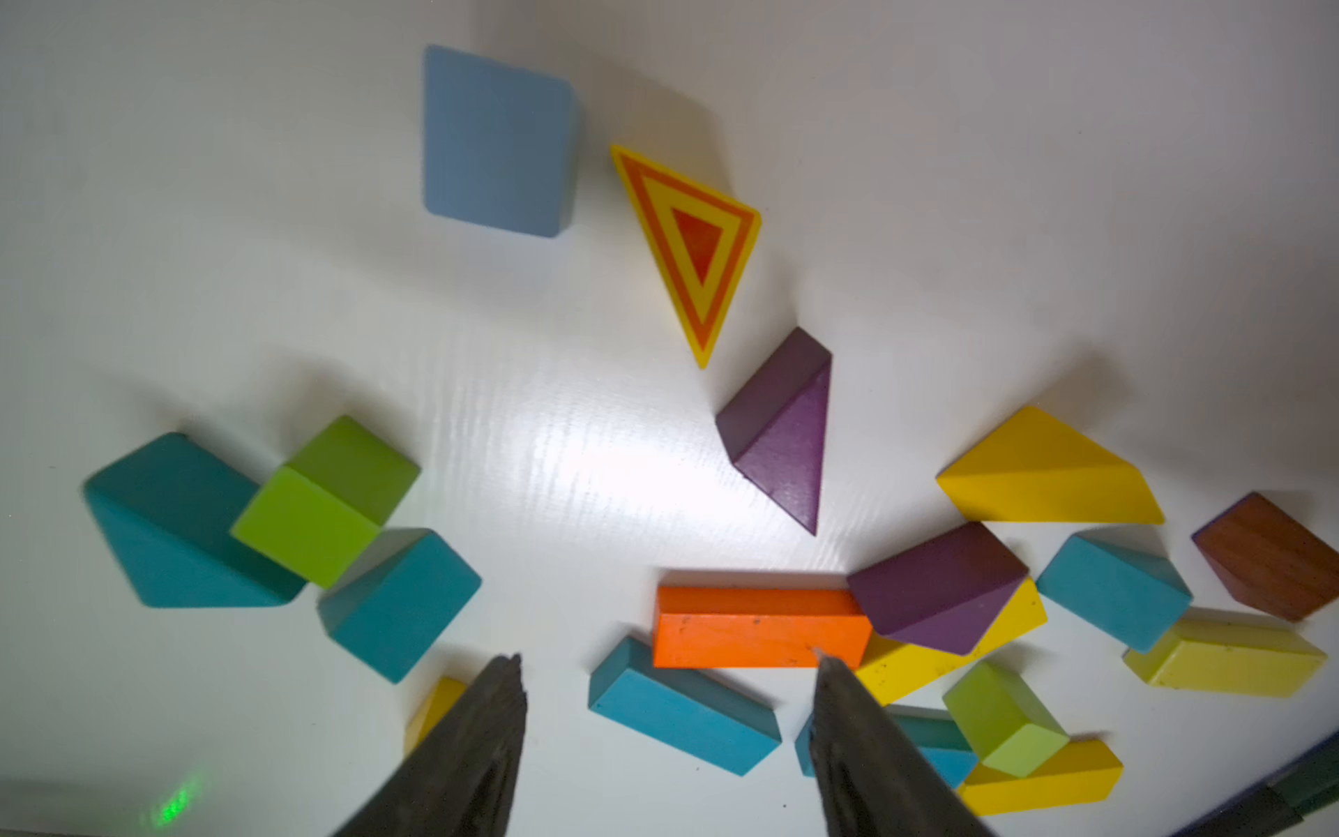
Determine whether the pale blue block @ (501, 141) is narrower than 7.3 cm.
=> Yes
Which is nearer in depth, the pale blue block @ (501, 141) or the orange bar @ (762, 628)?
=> Going with the pale blue block.
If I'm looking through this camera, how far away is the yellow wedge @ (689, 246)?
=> Approximately 11.3 cm.
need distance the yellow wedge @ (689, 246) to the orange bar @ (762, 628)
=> Around 14.2 cm, point to point.
